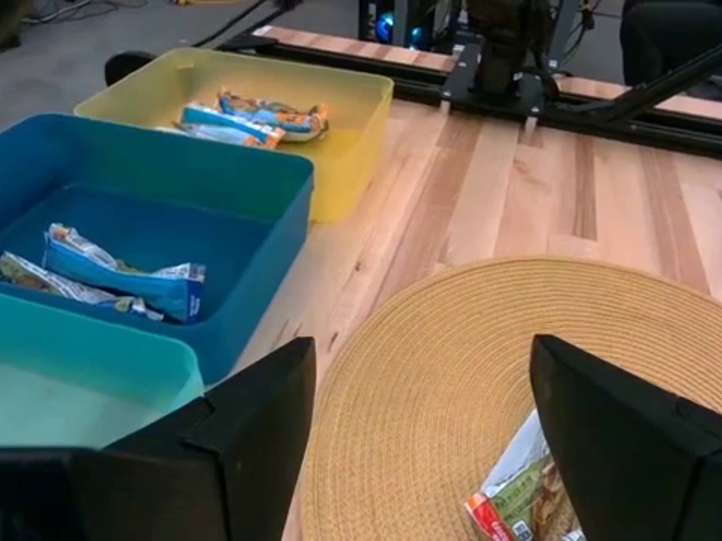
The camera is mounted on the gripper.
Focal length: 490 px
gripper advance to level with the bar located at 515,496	0.09 meters
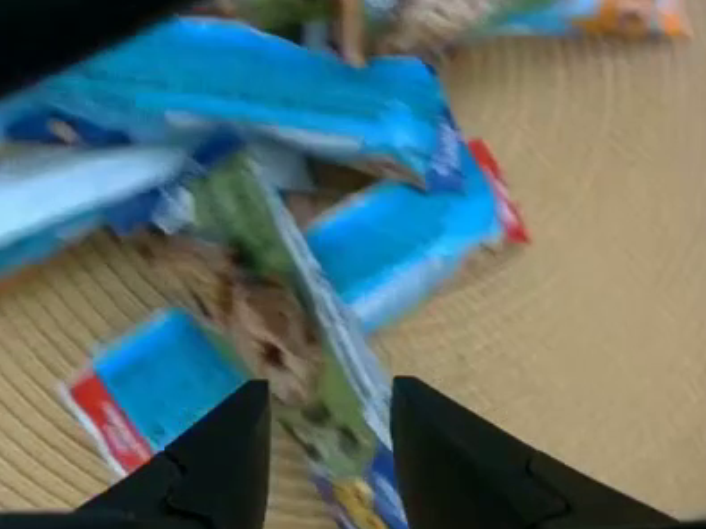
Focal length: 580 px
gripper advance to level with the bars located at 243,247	0.04 meters
